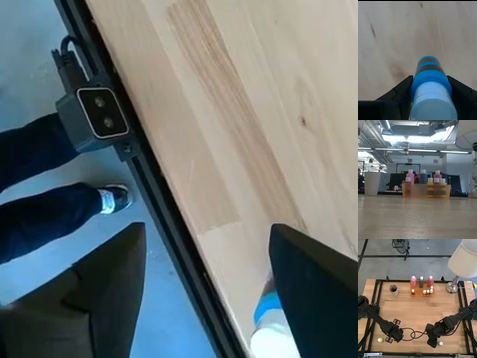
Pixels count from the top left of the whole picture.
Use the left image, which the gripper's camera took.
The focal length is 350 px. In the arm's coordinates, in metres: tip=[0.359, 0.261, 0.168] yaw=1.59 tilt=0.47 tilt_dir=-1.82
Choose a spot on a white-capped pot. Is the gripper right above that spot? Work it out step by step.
White-capped pot: pixel (271, 338)
Going straight down, the gripper lands at: (296, 153)
Gap right in the picture ≈ 0.008 m, after correcting for the viewing angle (in raw pixels, the point is left of the landing spot)
Gap up in the picture ≈ -0.090 m
Picture right, in the arm's axes = (cos(yaw), sin(yaw)) = (cos(1.59), sin(1.59)) = (-0.019, 1.000)
Picture up, in the arm's axes = (-sin(yaw), cos(yaw)) = (-1.000, -0.019)
Move = gap right × picture right + gap up × picture up = 0.008 × (-0.019, 1.000) + (-0.090) × (-1.000, -0.019) = (0.090, 0.010) m
New position = tip + move = (0.359, 0.261) + (0.090, 0.010) = (0.449, 0.271) m
Length of the move = √(0.090² + 0.010²) = 0.091 m
Lined up (within 0.02 m)? 0.091 ≥ 0.02, so no
